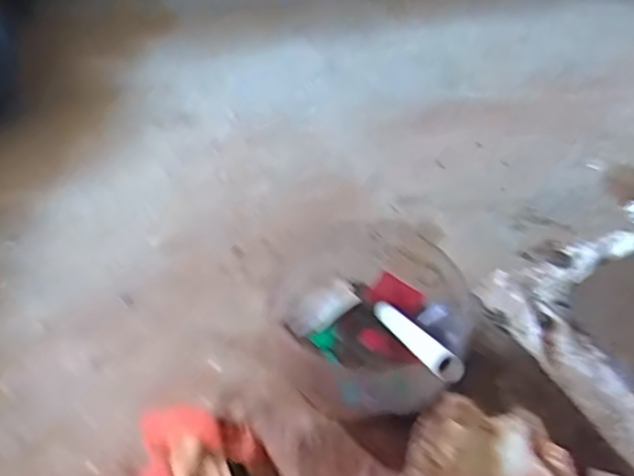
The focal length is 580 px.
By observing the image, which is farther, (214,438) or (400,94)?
(400,94)

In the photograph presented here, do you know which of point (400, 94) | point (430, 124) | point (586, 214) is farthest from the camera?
point (400, 94)

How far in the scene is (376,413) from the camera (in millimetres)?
639

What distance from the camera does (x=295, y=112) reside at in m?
1.249

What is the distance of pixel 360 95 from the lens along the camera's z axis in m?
1.247

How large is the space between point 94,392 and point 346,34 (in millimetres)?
1203

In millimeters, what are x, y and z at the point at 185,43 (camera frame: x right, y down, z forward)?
(-342, -507, 1506)

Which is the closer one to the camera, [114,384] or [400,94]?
[114,384]

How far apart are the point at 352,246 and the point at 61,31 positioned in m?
1.088

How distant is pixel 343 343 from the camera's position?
753mm

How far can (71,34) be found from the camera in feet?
4.796

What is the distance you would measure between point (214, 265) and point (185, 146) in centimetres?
29.4

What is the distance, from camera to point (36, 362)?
749 millimetres

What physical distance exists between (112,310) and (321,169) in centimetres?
43.8

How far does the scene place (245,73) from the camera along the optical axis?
133.3cm

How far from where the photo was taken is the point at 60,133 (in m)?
1.164

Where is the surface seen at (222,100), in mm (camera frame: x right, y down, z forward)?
(-204, -296, 1243)

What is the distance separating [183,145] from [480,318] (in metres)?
0.619

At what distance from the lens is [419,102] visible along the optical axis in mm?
1428

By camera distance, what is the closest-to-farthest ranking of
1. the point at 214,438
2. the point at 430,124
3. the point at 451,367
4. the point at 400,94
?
the point at 214,438 < the point at 451,367 < the point at 430,124 < the point at 400,94

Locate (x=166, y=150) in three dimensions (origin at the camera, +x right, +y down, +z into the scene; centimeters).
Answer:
(-27.7, -16.1, 106.4)

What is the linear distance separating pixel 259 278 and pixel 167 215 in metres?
0.211

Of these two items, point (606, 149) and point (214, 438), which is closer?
point (214, 438)
